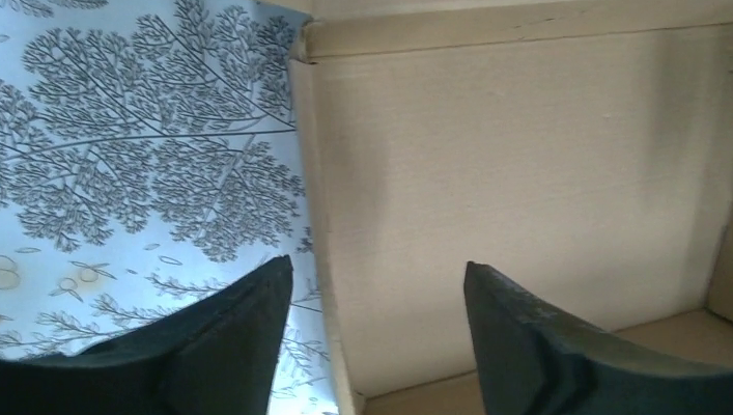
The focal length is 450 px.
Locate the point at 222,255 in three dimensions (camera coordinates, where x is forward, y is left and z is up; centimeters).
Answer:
(20.2, 6.4, -2.2)

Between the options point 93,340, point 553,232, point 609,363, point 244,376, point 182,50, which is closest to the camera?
point 609,363

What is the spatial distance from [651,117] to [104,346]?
262 millimetres

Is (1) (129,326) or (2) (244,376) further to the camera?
(1) (129,326)

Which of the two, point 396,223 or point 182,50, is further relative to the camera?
point 396,223

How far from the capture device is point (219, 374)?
0.291 ft

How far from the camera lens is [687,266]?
274 mm

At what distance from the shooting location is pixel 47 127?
171mm

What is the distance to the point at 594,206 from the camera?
0.242 m

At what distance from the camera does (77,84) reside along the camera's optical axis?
6.66 inches

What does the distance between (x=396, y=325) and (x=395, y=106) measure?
0.371ft

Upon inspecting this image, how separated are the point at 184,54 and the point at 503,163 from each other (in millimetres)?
150

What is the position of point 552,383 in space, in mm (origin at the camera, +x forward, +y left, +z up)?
(74, -32, -30)

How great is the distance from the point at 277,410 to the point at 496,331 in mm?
167

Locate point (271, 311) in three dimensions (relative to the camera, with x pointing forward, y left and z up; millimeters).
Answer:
(128, 27, -30)

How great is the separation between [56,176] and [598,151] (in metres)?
0.251

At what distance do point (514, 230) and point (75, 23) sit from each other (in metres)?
0.212

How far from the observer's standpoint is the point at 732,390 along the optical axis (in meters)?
0.039

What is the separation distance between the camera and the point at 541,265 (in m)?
0.245

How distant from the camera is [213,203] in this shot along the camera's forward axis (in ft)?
0.636

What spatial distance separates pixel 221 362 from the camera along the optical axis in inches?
3.56

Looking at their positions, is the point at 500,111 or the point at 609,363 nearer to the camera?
the point at 609,363

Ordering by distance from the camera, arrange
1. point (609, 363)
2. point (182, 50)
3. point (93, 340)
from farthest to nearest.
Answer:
point (93, 340) → point (182, 50) → point (609, 363)
